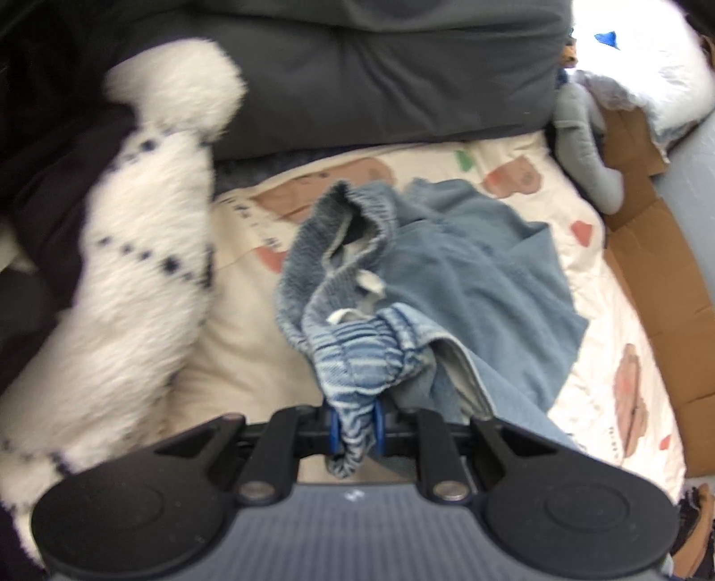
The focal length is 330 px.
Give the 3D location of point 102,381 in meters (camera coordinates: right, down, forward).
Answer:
(-0.147, 0.035, 0.154)

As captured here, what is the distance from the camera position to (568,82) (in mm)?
462

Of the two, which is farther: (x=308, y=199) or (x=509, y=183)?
(x=509, y=183)

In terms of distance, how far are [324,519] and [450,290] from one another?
361 millimetres

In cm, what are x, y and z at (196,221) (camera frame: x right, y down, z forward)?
(-11.7, -7.4, 22.1)

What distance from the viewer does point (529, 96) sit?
0.438 meters

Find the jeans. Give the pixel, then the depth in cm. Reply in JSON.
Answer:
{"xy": [447, 286], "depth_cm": 38.8}

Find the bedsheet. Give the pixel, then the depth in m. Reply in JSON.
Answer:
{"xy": [233, 358], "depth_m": 0.320}

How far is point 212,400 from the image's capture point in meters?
0.305

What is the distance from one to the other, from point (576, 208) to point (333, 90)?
0.500 m

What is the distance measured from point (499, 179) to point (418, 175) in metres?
0.169

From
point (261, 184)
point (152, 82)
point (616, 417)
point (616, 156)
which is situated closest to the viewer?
point (152, 82)

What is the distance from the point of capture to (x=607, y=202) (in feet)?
1.763

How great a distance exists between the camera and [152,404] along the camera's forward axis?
0.650ft

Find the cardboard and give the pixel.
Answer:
(662, 286)

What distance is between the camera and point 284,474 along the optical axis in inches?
2.78

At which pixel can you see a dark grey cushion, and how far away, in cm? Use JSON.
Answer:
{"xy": [380, 76], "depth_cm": 36.3}

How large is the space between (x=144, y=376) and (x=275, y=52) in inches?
13.77

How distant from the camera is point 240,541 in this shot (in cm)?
4.9

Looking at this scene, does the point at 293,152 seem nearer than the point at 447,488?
No

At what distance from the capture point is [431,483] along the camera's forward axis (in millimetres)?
67
